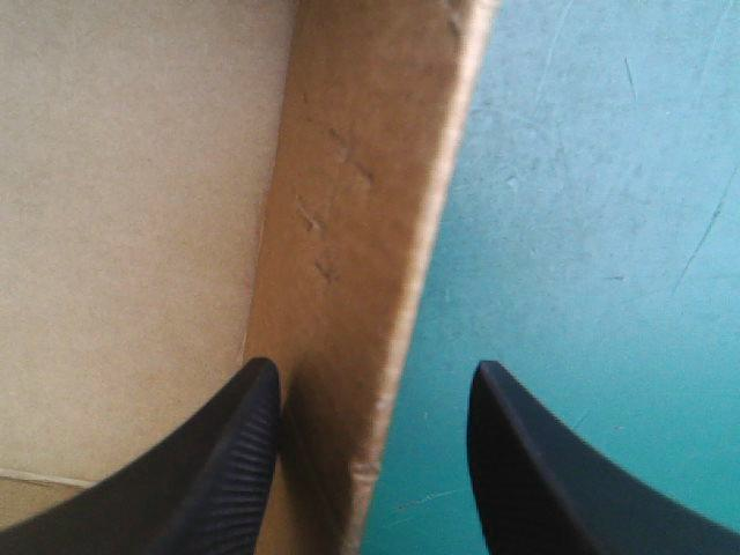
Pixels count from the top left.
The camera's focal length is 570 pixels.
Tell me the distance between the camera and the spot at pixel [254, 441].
approximately 99 millimeters

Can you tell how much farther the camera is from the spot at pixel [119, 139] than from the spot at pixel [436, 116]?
approximately 85 millimeters

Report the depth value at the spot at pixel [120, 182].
approximately 172 millimeters

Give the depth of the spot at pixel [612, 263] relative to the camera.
approximately 188 millimeters

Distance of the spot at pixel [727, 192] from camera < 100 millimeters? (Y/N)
N

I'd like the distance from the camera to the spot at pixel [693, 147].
approximately 180 millimeters

